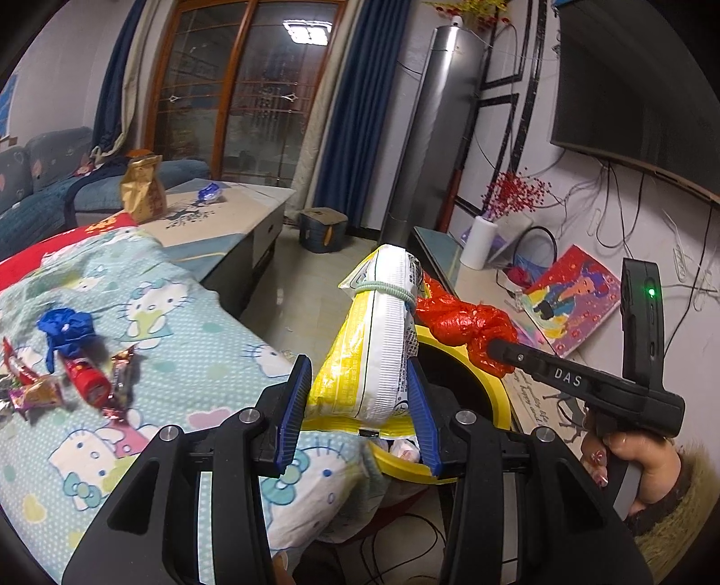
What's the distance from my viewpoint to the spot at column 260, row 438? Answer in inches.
Around 2.7 in.
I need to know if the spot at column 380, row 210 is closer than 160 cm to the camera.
No
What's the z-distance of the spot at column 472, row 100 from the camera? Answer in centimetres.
137.9 cm.
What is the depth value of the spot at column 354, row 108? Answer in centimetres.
Around 157.2 cm.
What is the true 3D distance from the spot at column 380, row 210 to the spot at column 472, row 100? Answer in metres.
The distance is about 1.125 m.
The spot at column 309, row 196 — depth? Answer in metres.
Maybe 1.932 m.
